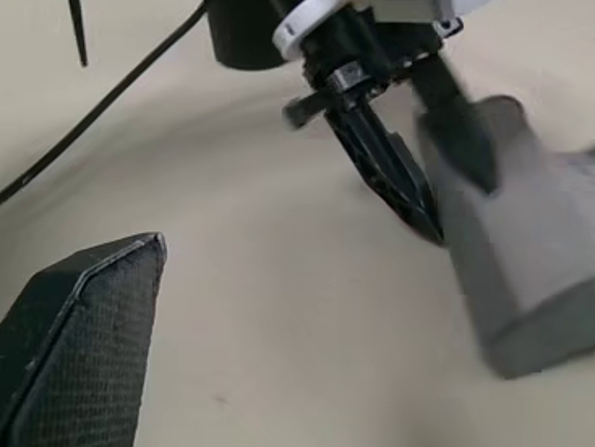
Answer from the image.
Input: Distance between the point at x=354, y=135 and the point at x=313, y=112 please
A. 6.5 centimetres B. 3.6 centimetres C. 11.8 centimetres D. 2.0 centimetres
Output: D
Input: camera to the point at x=149, y=219 distance pls
A. 14.8 centimetres B. 21.5 centimetres C. 31.1 centimetres
Output: C
Input: How far off is the point at x=313, y=112 from whoever took this picture?
A. 13.0 centimetres B. 6.1 centimetres C. 27.6 centimetres
Output: C
